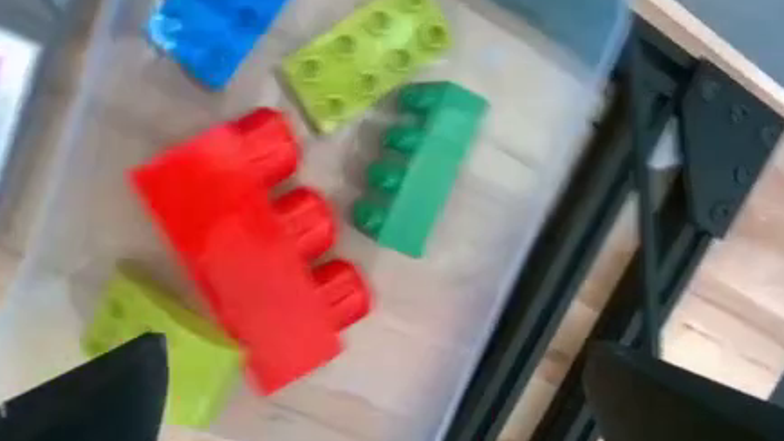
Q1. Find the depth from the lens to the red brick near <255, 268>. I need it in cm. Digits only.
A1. 20.4

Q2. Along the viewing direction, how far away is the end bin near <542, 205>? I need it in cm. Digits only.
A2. 27.2

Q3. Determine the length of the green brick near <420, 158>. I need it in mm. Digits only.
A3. 64

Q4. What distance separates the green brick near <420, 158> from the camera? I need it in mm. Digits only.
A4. 214

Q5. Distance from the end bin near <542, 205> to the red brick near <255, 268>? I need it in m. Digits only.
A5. 0.146

